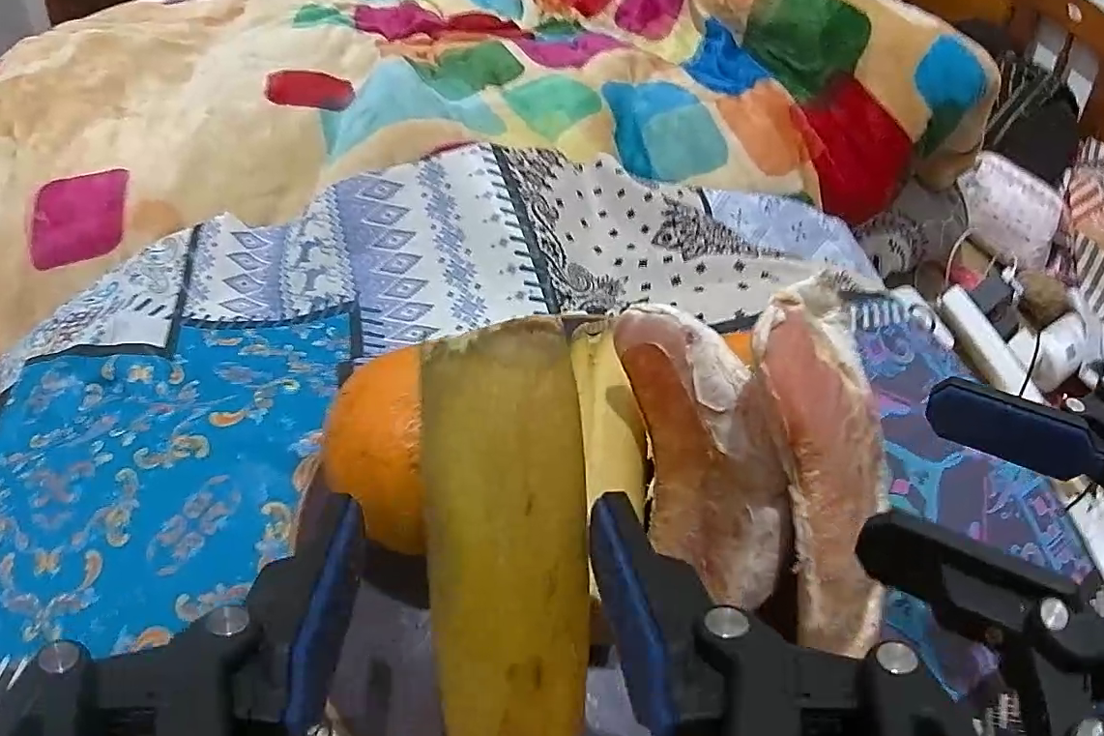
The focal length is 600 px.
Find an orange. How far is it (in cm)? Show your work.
Pixel: (372, 429)
Opposite edges: (369, 360), (374, 540)
Size in pixels = √((374 − 369)² + (540 − 360)²) = 180 px
Real size ≈ 5.2 cm
Distance = focal length × real size / size in pixels = 600 × 5.2 / 180 = 17.3 cm
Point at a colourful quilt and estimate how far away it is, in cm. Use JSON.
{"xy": [340, 68], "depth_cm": 54.9}
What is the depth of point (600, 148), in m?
0.458
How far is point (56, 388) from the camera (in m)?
0.278
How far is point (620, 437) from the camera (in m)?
0.177
